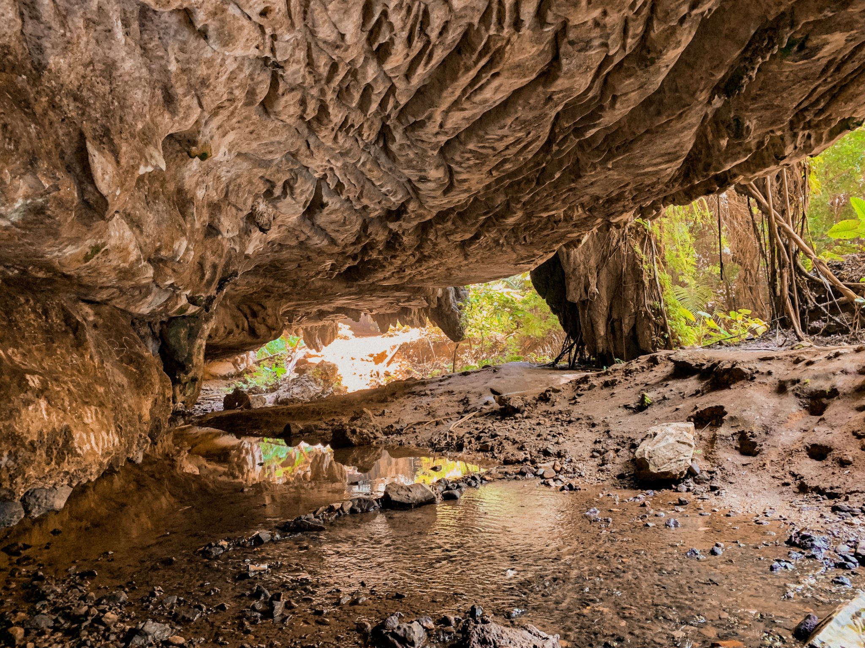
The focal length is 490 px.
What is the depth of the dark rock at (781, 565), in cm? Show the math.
Endpoints: (769, 568), (793, 565)
Actual size ≈ 11.4 cm
Size in pixels = √((793 - 769)² + (568 - 565)²) = 24 px
Distance from the camera = focal length · actual size / size in pixels = 490 · 11.4 / 24 = 232.8 cm
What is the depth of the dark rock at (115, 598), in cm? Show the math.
Endpoints: (99, 601), (127, 595)
Actual size ≈ 12.7 cm
Size in pixels = √((127 - 99)² + (601 - 595)²) = 29 px
Distance from the camera = focal length · actual size / size in pixels = 490 · 12.7 / 29 = 214.6 cm
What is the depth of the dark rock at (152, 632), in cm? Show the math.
Endpoints: (126, 644), (170, 626)
Actual size ≈ 18.0 cm
Size in pixels = √((170 - 126)² + (644 - 626)²) = 48 px
Distance from the camera = focal length · actual size / size in pixels = 490 · 18.0 / 48 = 183.8 cm
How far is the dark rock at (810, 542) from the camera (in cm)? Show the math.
Endpoints: (787, 539), (828, 549)
Actual size ≈ 21.4 cm
Size in pixels = √((828 - 787)² + (549 - 539)²) = 42 px
Distance from the camera = focal length · actual size / size in pixels = 490 · 21.4 / 42 = 249.7 cm
